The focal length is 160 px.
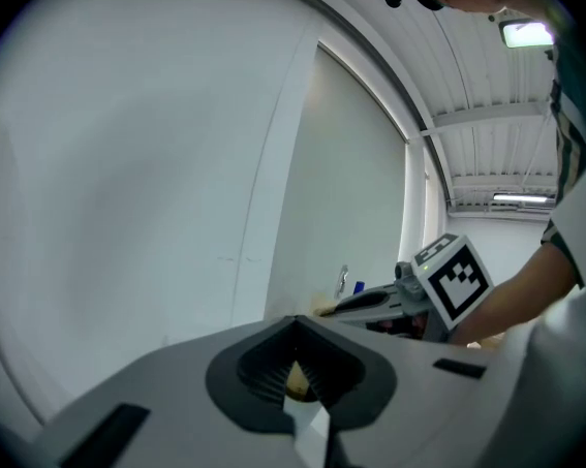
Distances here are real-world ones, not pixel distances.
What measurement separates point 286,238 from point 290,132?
0.38 m

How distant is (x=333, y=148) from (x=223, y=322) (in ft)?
2.94

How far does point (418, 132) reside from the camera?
1.38 metres

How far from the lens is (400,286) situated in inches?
6.33

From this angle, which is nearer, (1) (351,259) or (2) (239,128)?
(2) (239,128)

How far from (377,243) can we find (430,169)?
2099 millimetres

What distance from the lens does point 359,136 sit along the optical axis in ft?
3.00

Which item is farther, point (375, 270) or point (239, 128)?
point (375, 270)

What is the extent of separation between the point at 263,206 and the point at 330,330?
1.207ft

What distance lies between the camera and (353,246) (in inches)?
35.13

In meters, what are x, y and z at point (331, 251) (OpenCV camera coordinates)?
(0.194, 0.088, 0.771)

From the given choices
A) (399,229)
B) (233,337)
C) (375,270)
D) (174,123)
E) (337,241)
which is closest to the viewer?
(233,337)

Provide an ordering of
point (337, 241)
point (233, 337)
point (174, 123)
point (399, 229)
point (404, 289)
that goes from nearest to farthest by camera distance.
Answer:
point (233, 337) < point (404, 289) < point (174, 123) < point (337, 241) < point (399, 229)

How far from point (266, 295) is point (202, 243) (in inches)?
8.91

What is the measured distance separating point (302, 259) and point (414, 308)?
0.55 metres

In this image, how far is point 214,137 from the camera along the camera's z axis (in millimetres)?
327

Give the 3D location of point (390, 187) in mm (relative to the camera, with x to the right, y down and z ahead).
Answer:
(842, -414, 1209)

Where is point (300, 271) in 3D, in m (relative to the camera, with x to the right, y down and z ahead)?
(0.031, 0.161, 0.658)

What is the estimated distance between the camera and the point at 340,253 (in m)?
0.82

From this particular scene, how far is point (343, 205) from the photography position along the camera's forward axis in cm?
81.9

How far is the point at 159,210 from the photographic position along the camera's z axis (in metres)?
0.28

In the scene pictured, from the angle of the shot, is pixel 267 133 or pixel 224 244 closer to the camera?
pixel 224 244

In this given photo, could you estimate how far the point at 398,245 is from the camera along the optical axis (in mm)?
1373
